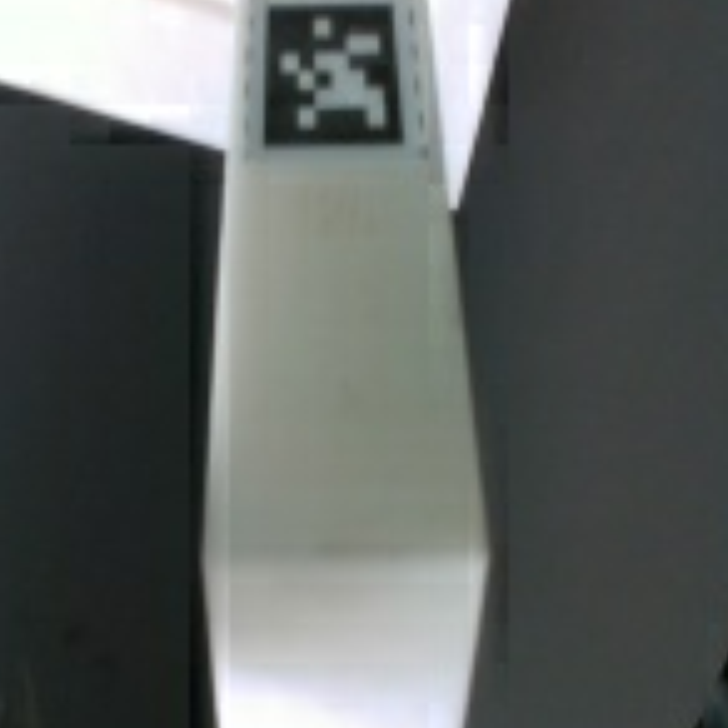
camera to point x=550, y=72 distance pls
Around 0.231 m
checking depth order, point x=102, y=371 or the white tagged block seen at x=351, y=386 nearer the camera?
The white tagged block seen at x=351, y=386
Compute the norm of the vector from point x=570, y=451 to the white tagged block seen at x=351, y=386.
Around 0.209 m
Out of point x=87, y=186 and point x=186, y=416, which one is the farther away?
Point x=186, y=416
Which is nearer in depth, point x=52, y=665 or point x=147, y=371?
Point x=147, y=371
